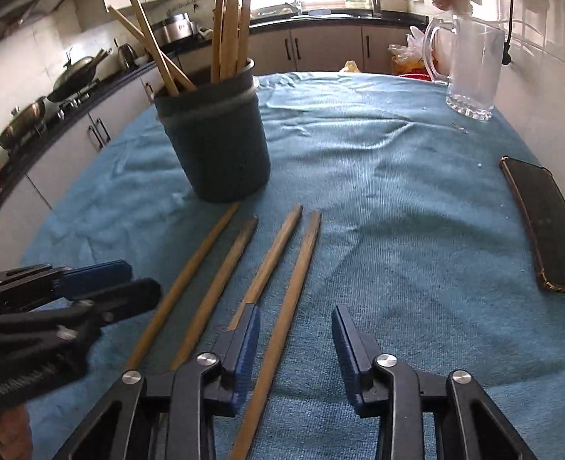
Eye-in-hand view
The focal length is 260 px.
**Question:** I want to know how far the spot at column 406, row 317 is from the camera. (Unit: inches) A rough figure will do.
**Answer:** 5 in

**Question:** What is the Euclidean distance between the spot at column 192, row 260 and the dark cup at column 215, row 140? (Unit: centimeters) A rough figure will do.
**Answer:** 9 cm

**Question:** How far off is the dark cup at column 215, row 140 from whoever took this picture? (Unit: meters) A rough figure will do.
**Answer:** 0.17 m

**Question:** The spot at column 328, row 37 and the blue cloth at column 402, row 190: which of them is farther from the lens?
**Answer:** The spot at column 328, row 37

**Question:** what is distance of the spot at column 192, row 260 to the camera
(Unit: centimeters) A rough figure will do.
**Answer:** 17 cm

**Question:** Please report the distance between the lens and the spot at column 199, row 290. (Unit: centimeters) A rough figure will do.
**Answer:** 16 cm

